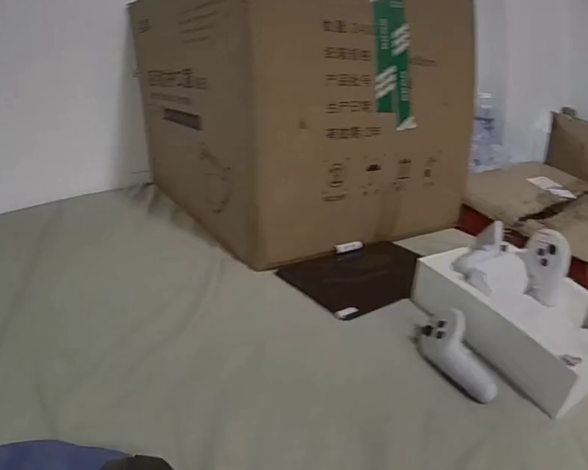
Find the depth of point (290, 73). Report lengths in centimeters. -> It's about 58.5 centimeters away.
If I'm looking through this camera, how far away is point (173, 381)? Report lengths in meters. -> Approximately 0.419 meters.
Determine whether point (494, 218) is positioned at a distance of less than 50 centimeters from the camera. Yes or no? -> no
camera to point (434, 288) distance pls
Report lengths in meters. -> It's roughly 0.577 meters from the lens.
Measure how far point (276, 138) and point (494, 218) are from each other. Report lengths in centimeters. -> Estimated: 53.9 centimeters.
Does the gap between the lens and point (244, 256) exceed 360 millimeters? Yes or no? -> yes
